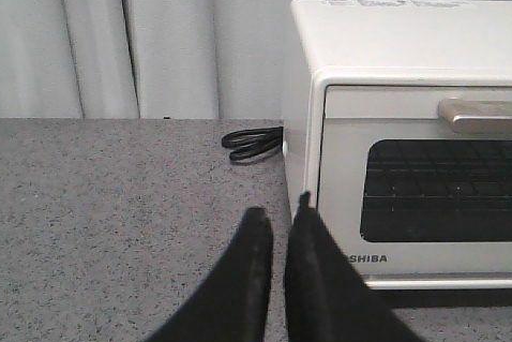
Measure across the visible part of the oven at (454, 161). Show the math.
True size ≈ 25.2 cm
Edges: (454, 1), (454, 287)
Size in pixels = 287 - 1 = 286 px
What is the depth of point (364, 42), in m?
0.384
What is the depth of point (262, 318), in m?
0.071
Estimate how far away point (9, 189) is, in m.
0.547
